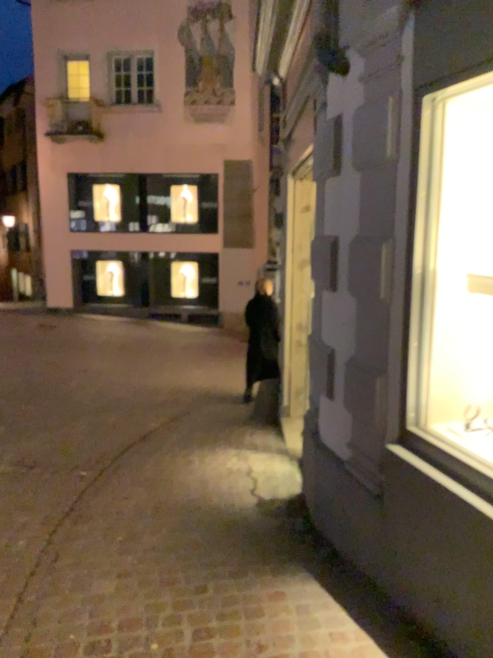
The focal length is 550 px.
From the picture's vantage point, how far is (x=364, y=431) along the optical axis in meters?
2.42

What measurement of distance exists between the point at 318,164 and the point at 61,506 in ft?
8.05

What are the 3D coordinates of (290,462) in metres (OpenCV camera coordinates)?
(0.35, 1.10, 4.30)

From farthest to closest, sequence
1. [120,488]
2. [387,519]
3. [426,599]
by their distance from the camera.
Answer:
[120,488] > [387,519] > [426,599]

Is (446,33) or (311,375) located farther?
(311,375)

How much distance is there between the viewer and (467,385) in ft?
7.46

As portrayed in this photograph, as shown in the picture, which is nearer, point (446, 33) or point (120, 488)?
point (446, 33)

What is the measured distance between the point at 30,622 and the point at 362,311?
1846 millimetres

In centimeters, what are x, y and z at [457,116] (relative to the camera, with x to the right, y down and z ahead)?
(81, -79, 212)

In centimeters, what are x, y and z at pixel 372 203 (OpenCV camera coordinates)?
(52, -49, 227)

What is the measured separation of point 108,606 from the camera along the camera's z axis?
88.4 inches

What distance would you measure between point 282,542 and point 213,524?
44 cm

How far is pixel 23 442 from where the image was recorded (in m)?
4.55

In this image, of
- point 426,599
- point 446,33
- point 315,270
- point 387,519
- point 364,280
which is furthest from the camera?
point 315,270

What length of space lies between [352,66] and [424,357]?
1295 mm

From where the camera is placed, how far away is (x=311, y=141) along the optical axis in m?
3.68

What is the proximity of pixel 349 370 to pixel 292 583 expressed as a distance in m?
0.97

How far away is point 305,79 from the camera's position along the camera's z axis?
137 inches

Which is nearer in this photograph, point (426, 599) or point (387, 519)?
point (426, 599)

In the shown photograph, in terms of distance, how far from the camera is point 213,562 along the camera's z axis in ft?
8.48

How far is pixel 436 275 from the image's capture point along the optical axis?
2.20 metres

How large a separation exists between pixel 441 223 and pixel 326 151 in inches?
28.4

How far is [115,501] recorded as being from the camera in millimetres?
3391
